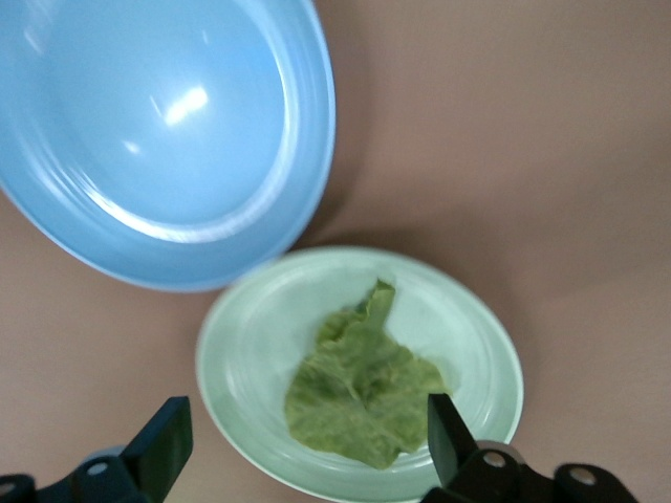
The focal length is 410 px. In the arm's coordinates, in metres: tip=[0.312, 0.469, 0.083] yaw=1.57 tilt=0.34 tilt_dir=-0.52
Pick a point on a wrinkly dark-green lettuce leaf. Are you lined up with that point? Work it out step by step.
Wrinkly dark-green lettuce leaf: pixel (362, 393)
Spot straight below the gripper: (341, 303)
Gap right in the image ≈ 0.014 m
Gap up in the image ≈ -0.062 m
Image right, in the arm's axes = (cos(yaw), sin(yaw)) = (cos(1.57), sin(1.57)) = (0.001, 1.000)
Image up, in the arm's axes = (-sin(yaw), cos(yaw)) = (-1.000, 0.001)
Move = gap right × image right + gap up × image up = 0.014 × (0.001, 1.000) + (-0.062) × (-1.000, 0.001) = (0.062, 0.014) m
Goal = tip + move = (0.312, 0.469) + (0.062, 0.014) = (0.374, 0.483) m
Distance to move = √(0.062² + 0.014²) = 0.064 m
Lined up (within 0.02 m)? 0.064 ≥ 0.02, so no
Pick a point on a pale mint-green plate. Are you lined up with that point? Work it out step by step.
Pale mint-green plate: pixel (263, 346)
Spot straight below the gripper: (341, 303)
Gap right in the image ≈ -0.048 m
Gap up in the image ≈ -0.033 m
Image right, in the arm's axes = (cos(yaw), sin(yaw)) = (cos(1.57), sin(1.57)) = (0.001, 1.000)
Image up, in the arm's axes = (-sin(yaw), cos(yaw)) = (-1.000, 0.001)
Move = gap right × image right + gap up × image up = -0.048 × (0.001, 1.000) + (-0.033) × (-1.000, 0.001) = (0.033, -0.048) m
Goal = tip + move = (0.312, 0.469) + (0.033, -0.048) = (0.345, 0.421) m
Distance to move = √(0.033² + (-0.048)²) = 0.058 m
Lined up (within 0.02 m)? 0.058 ≥ 0.02, so no
